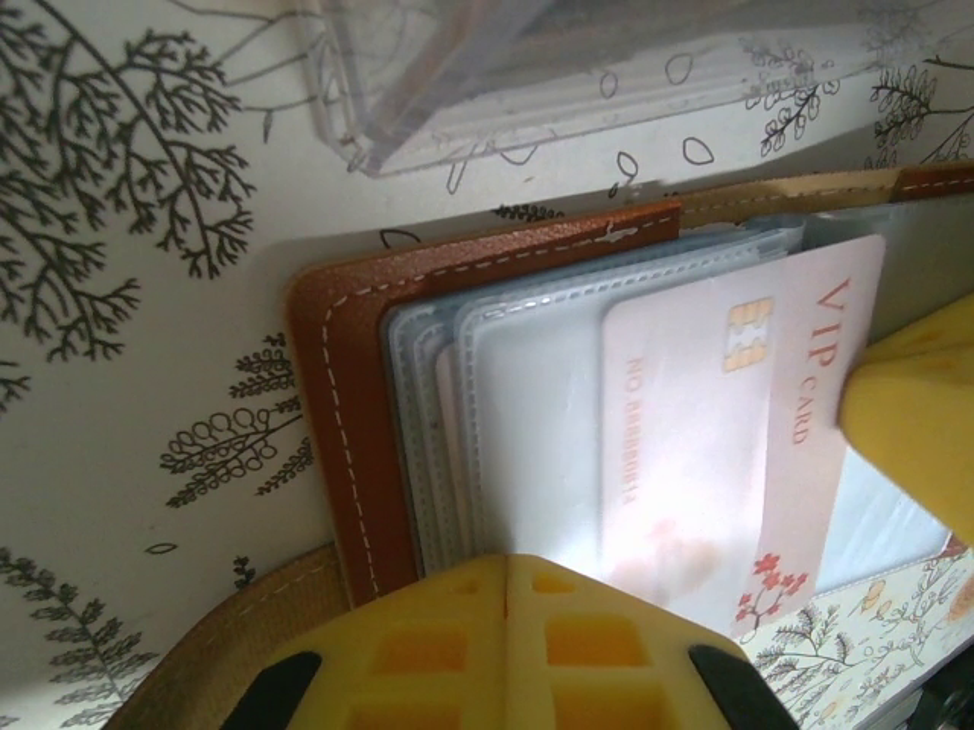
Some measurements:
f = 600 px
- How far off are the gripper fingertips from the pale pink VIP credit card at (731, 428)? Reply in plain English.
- Distance is 4.5 centimetres.
